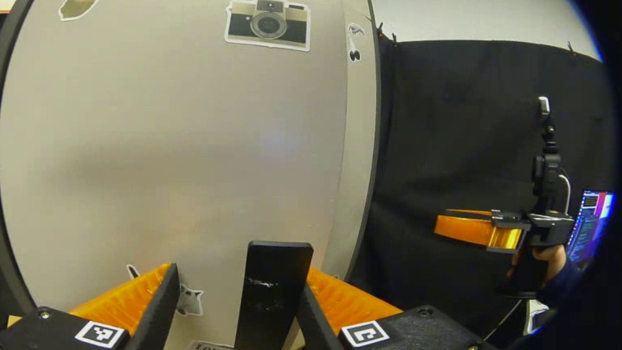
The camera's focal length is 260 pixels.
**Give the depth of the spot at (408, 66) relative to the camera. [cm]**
Around 84.4 cm.

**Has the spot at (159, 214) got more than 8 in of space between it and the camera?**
Nope.

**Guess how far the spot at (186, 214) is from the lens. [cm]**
Around 12.6 cm.

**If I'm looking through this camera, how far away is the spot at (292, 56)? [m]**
Around 0.136 m.

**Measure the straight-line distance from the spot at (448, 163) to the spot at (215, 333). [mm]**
Around 842 mm.

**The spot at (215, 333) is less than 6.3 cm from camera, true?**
Nope.

